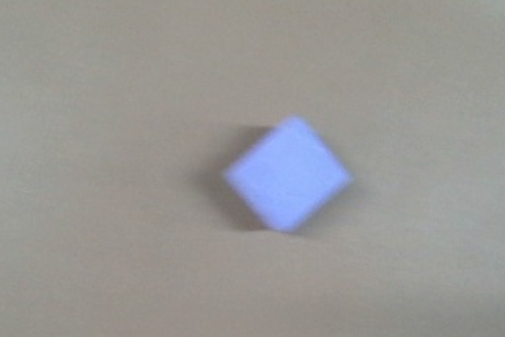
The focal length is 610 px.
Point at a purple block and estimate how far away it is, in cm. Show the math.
Position in the image: (287, 175)
Edge pixels: (251, 207), (323, 145)
Apparent size = sqrt((323 - 251)^2 + (207 - 145)^2) = 95 px
True size ≈ 6.6 cm
Distance = focal length * true size / apparent size = 610 * 6.6 / 95 = 42.4 cm
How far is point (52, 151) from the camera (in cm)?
47.4
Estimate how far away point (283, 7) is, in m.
0.487
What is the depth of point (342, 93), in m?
0.494
